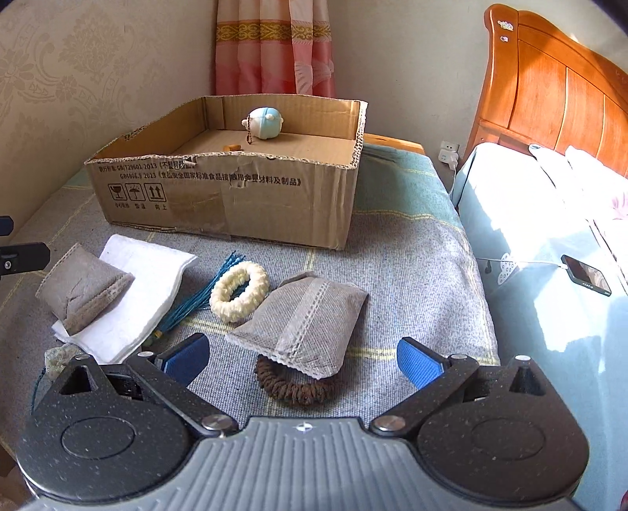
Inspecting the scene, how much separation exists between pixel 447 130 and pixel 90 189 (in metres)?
1.26

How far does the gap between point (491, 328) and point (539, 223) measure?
533 mm

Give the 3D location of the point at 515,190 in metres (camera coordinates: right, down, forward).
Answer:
(0.576, -0.216, 0.630)

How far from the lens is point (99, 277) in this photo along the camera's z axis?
177 mm

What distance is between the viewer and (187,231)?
246 mm

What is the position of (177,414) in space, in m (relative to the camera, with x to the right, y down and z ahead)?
(-0.032, 0.037, 0.063)

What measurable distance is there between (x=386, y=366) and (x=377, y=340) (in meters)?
0.02

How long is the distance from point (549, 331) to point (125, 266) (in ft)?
2.12

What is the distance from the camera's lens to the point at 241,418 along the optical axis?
0.14 m

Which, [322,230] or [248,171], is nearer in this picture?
[248,171]

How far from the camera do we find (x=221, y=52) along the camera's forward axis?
656mm

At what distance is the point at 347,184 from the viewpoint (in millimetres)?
189

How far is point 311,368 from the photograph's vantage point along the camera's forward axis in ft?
0.48

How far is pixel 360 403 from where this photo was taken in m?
0.15

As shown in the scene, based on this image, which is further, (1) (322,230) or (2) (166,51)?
(2) (166,51)

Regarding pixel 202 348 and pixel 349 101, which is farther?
pixel 349 101

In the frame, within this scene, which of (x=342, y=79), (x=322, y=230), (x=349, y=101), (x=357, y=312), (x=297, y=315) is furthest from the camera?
(x=342, y=79)

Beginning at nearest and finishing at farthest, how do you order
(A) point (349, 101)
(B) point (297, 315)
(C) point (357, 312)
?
(B) point (297, 315), (C) point (357, 312), (A) point (349, 101)

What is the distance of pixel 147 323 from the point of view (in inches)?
6.42

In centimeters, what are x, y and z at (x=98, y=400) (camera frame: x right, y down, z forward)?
(-5.6, 3.5, 5.8)

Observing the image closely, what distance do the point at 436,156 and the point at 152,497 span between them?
1375mm

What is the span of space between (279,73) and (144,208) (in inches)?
27.20

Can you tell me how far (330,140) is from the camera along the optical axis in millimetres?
385
